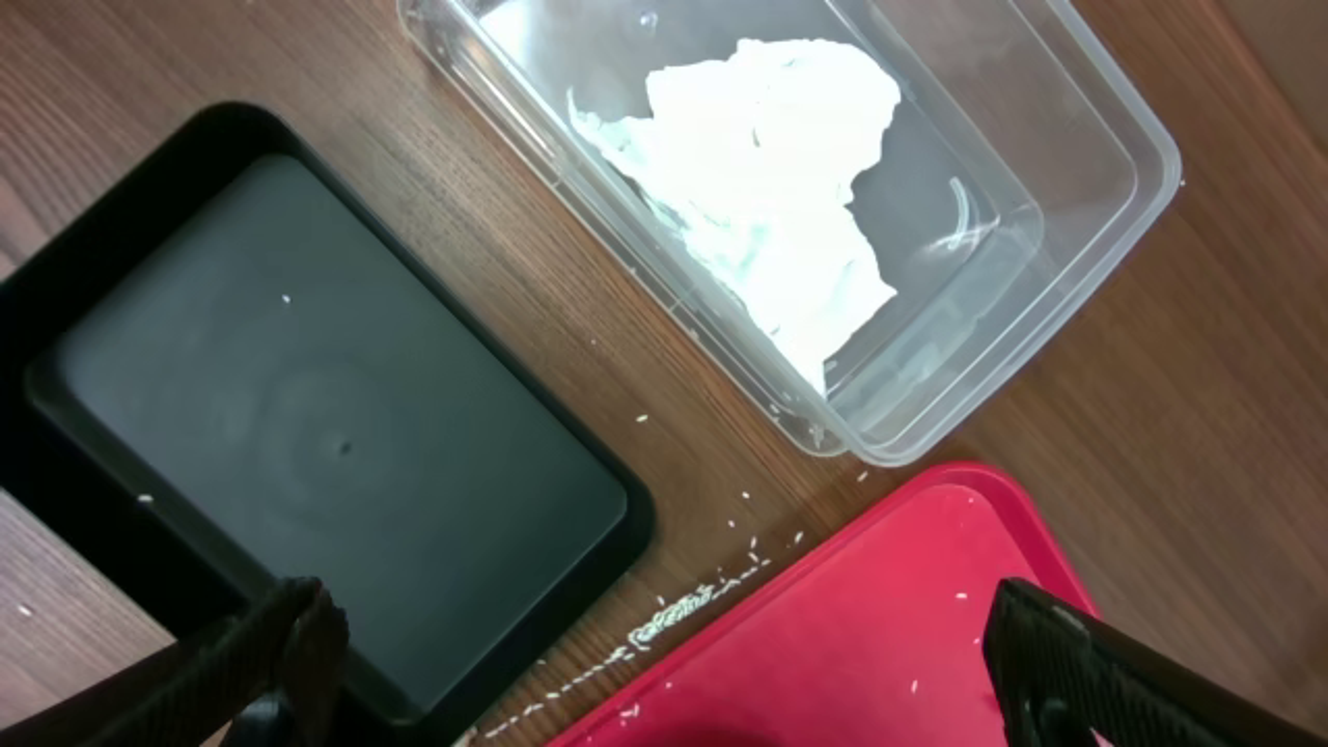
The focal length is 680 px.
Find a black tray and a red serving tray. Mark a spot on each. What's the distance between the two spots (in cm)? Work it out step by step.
Black tray: pixel (274, 418), depth ~ 31.9 cm
Red serving tray: pixel (837, 662), depth ~ 36.3 cm
Difference across the image ~ 31.0 cm
Depth difference = 36.3 - 31.9 = 4.4 cm
Straight-line distance = sqrt(difference across the image**2 + depth difference**2) = sqrt(31.0**2 + 4.4**2) = 31.3 cm
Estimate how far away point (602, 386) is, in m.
0.343
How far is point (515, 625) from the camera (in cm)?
33.7
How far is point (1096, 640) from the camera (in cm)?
7.2
